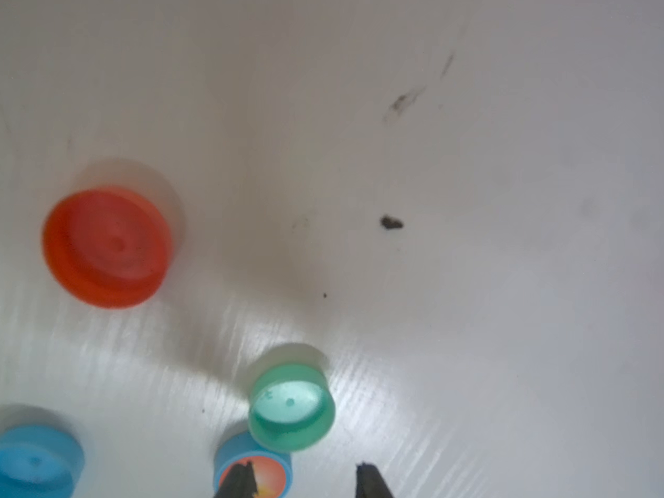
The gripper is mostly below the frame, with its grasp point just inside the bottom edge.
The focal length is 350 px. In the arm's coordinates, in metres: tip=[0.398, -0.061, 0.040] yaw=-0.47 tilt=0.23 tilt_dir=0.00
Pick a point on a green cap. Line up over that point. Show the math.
Green cap: pixel (290, 397)
Going straight down, the gripper lands at: (294, 437)
Offset right in the image: about -0.001 m
Offset up in the image: about 0.011 m
Image right, in the arm's axes = (cos(yaw), sin(yaw)) = (cos(-0.47), sin(-0.47)) = (0.892, -0.453)
Image up, in the arm's axes = (-sin(yaw), cos(yaw)) = (0.453, 0.892)
Move = offset right * image right + offset up * image up = -0.001 * (0.892, -0.453) + 0.011 * (0.453, 0.892) = (0.004, 0.010) m
New position = tip + move = (0.398, -0.061) + (0.004, 0.010) = (0.402, -0.051) m
Distance to move = sqrt(0.004^2 + 0.010^2) = 0.011 m
Lined up to begin with (within 0.02 m)? 0.011 < 0.02, so yes
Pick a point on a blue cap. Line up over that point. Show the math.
Blue cap: pixel (28, 472)
Going straight down, the gripper lands at: (294, 437)
Offset right in the image: about -0.080 m
Offset up in the image: about -0.007 m
Image right, in the arm's axes = (cos(yaw), sin(yaw)) = (cos(-0.47), sin(-0.47)) = (0.892, -0.453)
Image up, in the arm's axes = (-sin(yaw), cos(yaw)) = (0.453, 0.892)
Move = offset right * image right + offset up * image up = -0.080 * (0.892, -0.453) + (-0.007) * (0.453, 0.892) = (-0.075, 0.030) m
New position = tip + move = (0.398, -0.061) + (-0.075, 0.030) = (0.323, -0.031) m
Distance to move = sqrt((-0.075)^2 + 0.030^2) = 0.081 m
Lined up to begin with (within 0.02 m)? 0.081 >= 0.02, so no
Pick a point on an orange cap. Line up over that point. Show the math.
Orange cap: pixel (108, 244)
Going straight down, the gripper lands at: (294, 437)
Offset right in the image: about -0.043 m
Offset up in the image: about 0.059 m
Image right, in the arm's axes = (cos(yaw), sin(yaw)) = (cos(-0.47), sin(-0.47)) = (0.892, -0.453)
Image up, in the arm's axes = (-sin(yaw), cos(yaw)) = (0.453, 0.892)
Move = offset right * image right + offset up * image up = -0.043 * (0.892, -0.453) + 0.059 * (0.453, 0.892) = (-0.012, 0.072) m
New position = tip + move = (0.398, -0.061) + (-0.012, 0.072) = (0.386, 0.011) m
Distance to move = sqrt((-0.012)^2 + 0.072^2) = 0.073 m
Lined up to begin with (within 0.02 m)? 0.073 >= 0.02, so no
